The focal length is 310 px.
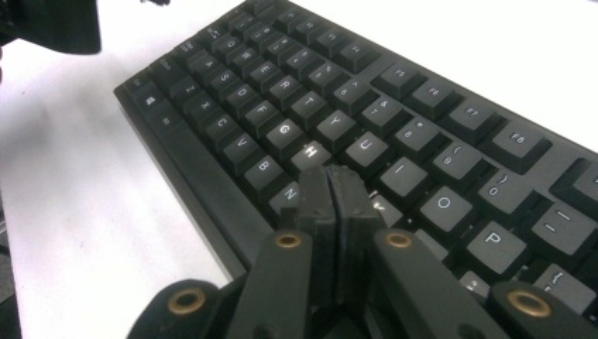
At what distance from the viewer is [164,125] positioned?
0.541 ft

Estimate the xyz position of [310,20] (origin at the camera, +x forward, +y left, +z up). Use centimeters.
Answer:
(18.3, -0.7, 8.9)

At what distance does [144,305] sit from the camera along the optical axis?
0.13m

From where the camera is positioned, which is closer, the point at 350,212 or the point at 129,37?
the point at 350,212

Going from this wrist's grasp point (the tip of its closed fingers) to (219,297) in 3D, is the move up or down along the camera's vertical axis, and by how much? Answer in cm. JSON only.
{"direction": "down", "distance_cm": 1.7}

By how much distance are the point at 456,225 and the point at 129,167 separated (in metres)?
0.17

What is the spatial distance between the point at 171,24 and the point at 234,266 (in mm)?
225

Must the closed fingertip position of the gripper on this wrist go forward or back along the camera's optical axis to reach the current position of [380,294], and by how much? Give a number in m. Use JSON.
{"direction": "back", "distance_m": 0.046}

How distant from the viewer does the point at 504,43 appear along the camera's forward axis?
0.17 metres

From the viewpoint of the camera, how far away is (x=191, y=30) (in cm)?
24.5

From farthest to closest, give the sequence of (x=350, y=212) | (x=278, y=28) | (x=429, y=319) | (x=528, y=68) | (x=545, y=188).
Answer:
1. (x=278, y=28)
2. (x=528, y=68)
3. (x=545, y=188)
4. (x=350, y=212)
5. (x=429, y=319)

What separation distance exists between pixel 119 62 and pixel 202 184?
0.17m

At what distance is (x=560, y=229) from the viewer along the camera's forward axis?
0.10 meters

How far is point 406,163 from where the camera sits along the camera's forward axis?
11.9cm

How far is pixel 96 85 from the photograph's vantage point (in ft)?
0.75

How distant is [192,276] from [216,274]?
1.1cm

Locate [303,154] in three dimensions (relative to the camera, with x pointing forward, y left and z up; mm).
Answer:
(132, -2, 6)

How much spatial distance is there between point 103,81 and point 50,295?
0.15m

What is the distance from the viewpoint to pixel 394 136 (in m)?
0.13

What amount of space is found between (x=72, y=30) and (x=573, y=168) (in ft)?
0.56

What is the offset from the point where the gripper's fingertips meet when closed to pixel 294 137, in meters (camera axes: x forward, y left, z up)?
(0.026, 0.011, 0.021)

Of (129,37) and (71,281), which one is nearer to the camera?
(71,281)

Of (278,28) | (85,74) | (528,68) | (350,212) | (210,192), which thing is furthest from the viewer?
(85,74)

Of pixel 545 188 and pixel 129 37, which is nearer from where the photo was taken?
pixel 545 188

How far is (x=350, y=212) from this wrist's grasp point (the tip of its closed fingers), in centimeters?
3.9

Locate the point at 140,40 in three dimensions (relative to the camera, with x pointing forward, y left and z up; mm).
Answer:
(252, 131, 107)

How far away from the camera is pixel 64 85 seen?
0.776ft
